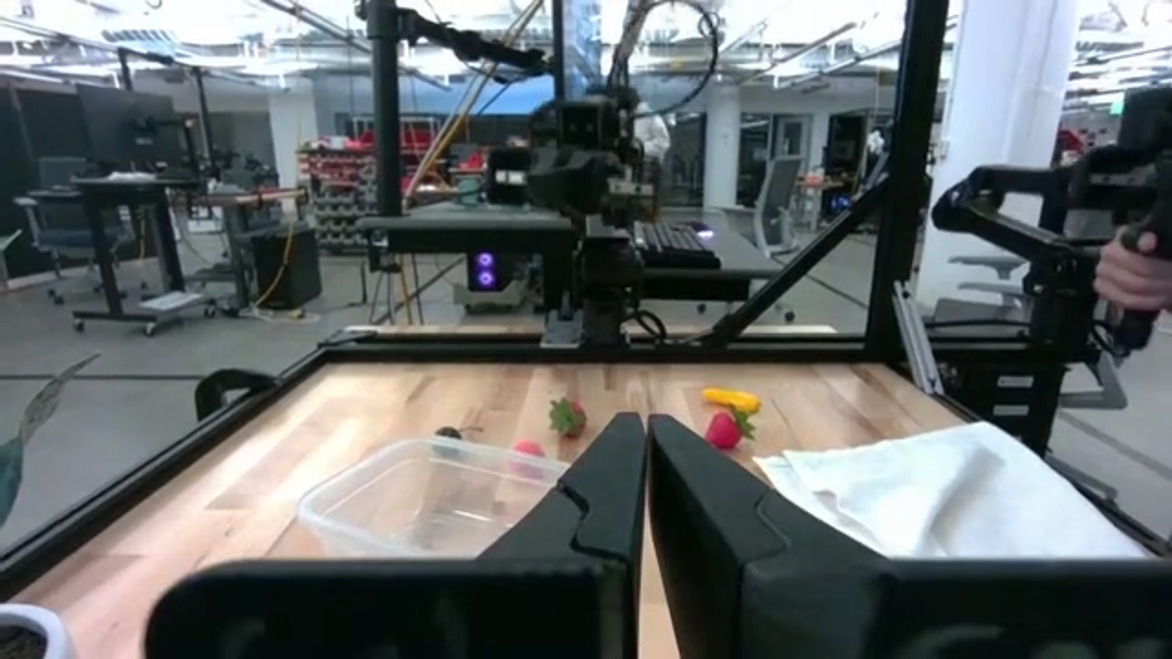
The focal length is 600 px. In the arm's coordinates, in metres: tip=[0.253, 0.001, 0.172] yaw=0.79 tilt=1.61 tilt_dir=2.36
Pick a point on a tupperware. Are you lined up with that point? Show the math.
Tupperware: at (431, 504)
Where the gripper would land, going straight down: below the image
Gap right in the image ~ -0.148 m
Gap up in the image ~ 0.335 m
Image right, in the arm's axes = (cos(yaw), sin(yaw)) = (cos(0.79), sin(0.79)) = (0.704, 0.710)
Image up, in the arm's axes = (-sin(yaw), cos(yaw)) = (-0.710, 0.704)
Move = gap right * image right + gap up * image up = -0.148 * (0.704, 0.710) + 0.335 * (-0.710, 0.704) = (-0.342, 0.131) m
Goal = tip + move = (0.253, 0.001) + (-0.342, 0.131) = (-0.089, 0.132) m
Length of the move = sqrt((-0.342)**2 + 0.131**2) = 0.366 m
Lined up (within 0.02 m)? 0.366 >= 0.02, so no
